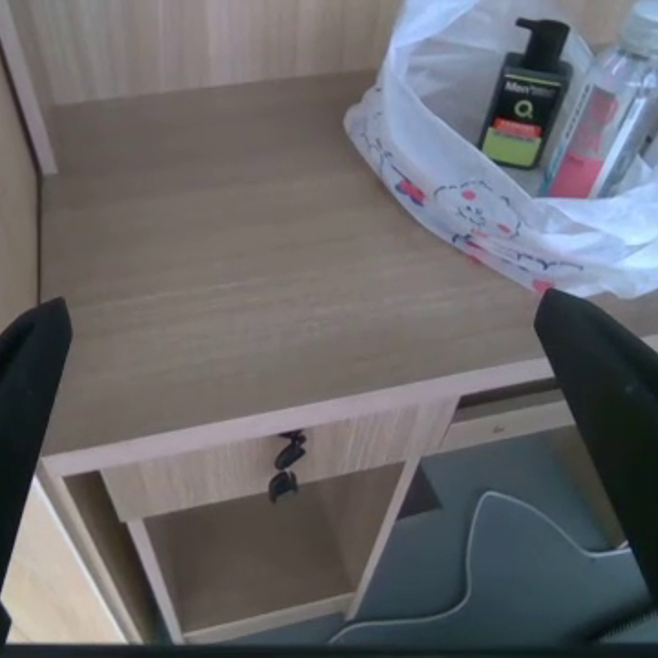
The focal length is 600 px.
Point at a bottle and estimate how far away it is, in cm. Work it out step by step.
Position in the image: (633, 66)
Opposite edges: (584, 86), (654, 118)
Apparent size = √((654 - 584)² + (118 - 86)²) = 77 px
Actual size ≈ 5.2 cm
Distance from the camera = focal length × actual size / apparent size = 600 × 5.2 / 77 = 40.5 cm
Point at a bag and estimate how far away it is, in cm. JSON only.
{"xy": [587, 247], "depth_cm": 43.0}
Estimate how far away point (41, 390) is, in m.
0.118
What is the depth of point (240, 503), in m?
0.972
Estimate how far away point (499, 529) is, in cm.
108.2
